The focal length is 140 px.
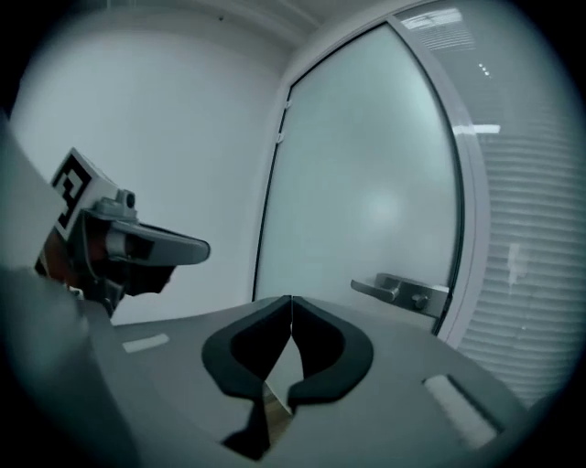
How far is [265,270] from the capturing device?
74.1cm

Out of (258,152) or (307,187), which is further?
(258,152)

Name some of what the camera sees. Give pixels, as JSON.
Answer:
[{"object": "handle", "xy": [403, 293]}]

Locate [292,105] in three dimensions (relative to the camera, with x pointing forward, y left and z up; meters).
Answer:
(0.746, 0.012, 0.853)

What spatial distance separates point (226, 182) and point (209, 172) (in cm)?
12.5

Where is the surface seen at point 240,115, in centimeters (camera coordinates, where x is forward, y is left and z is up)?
(75.7, 37.4, 80.3)

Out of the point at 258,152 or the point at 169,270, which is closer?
the point at 169,270

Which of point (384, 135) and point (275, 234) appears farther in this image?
point (275, 234)

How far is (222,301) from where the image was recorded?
0.82 m

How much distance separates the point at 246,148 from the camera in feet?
2.67

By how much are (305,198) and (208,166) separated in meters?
0.65

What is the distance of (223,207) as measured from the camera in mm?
792

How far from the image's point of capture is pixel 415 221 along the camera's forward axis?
0.803 ft

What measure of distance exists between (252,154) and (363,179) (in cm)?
77.4

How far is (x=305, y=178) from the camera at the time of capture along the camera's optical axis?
22.00 inches

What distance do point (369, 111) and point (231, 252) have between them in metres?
0.98

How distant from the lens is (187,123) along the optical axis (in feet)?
2.02

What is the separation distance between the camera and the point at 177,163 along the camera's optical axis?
0.63 metres
